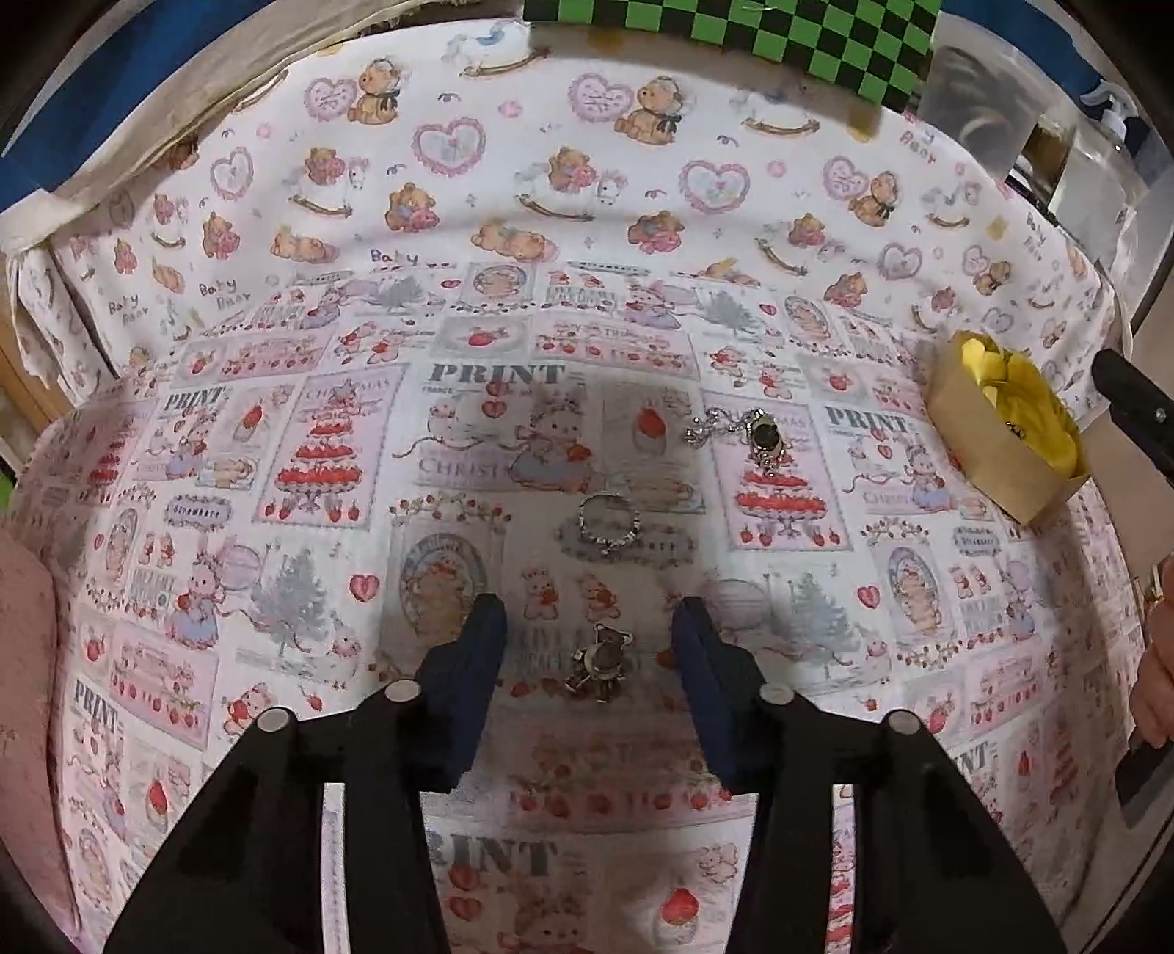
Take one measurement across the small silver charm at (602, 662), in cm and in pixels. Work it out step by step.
Real span ≈ 1.6 cm
Endpoints: (573, 654), (627, 670)
Span in pixels = √((627 − 573)² + (670 − 654)²) = 56 px
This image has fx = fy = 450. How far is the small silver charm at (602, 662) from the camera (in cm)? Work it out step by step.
Distance from the camera = focal length × real span / span in pixels = 450 × 1.6 / 56 = 12.9 cm
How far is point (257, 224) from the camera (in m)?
0.18
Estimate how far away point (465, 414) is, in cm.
16.2
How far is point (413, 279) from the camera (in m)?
0.22
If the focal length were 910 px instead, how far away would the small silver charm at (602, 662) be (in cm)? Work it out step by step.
Distance from the camera = focal length × real span / span in pixels = 910 × 1.6 / 56 = 26.0 cm
